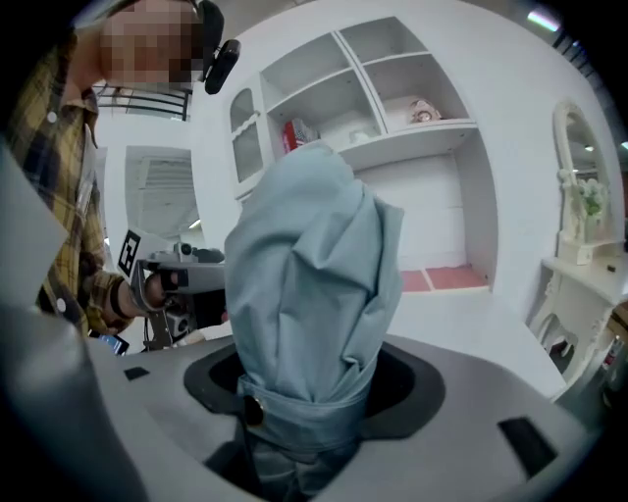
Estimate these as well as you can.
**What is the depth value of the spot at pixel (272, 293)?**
The spot at pixel (272, 293) lies at roughly 2.6in from the camera.

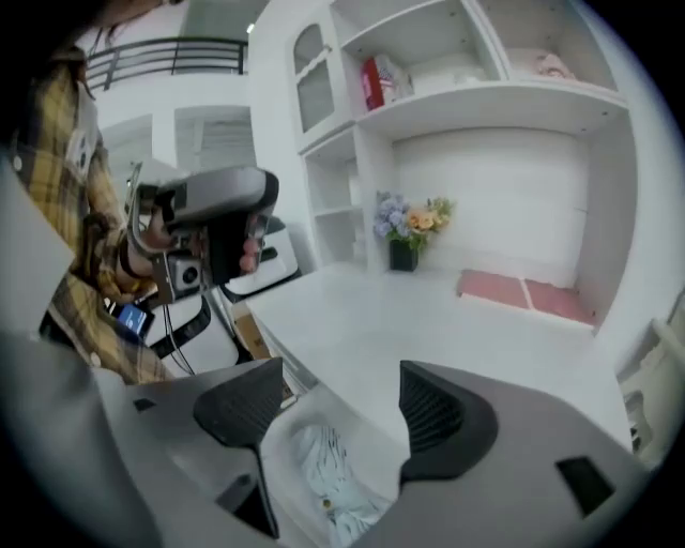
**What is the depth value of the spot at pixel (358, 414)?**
The spot at pixel (358, 414) lies at roughly 7.4in from the camera.

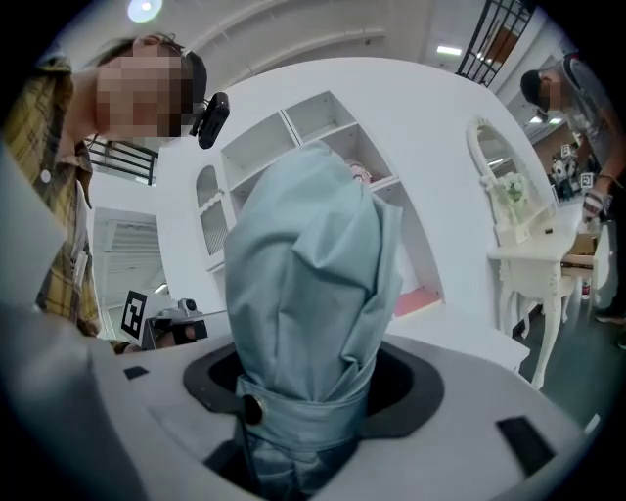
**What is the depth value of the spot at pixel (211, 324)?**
The spot at pixel (211, 324) lies at roughly 4.8in from the camera.

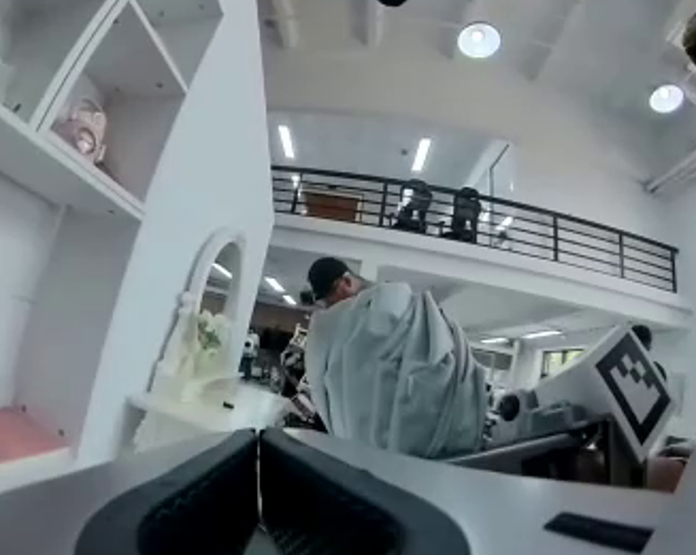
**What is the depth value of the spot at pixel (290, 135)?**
The spot at pixel (290, 135) lies at roughly 202.9in from the camera.

